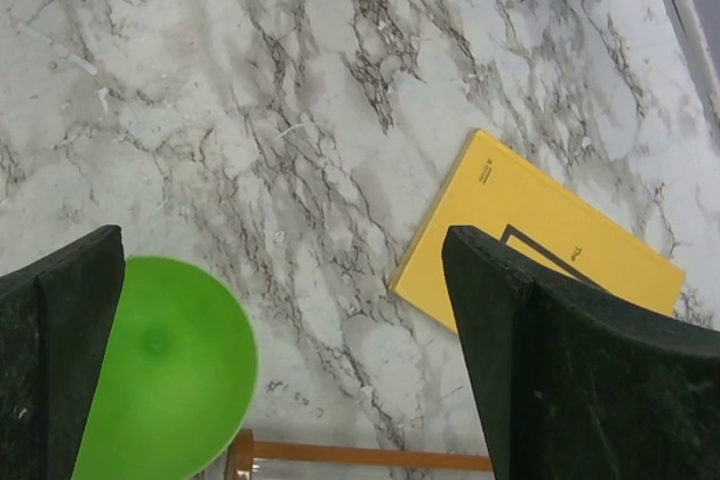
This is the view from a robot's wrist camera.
Operator: My fingers vs the green bowl near (174,395): how far apart, left to right?
A. 0.058 m to the right
B. 0.058 m to the left
Robot: B
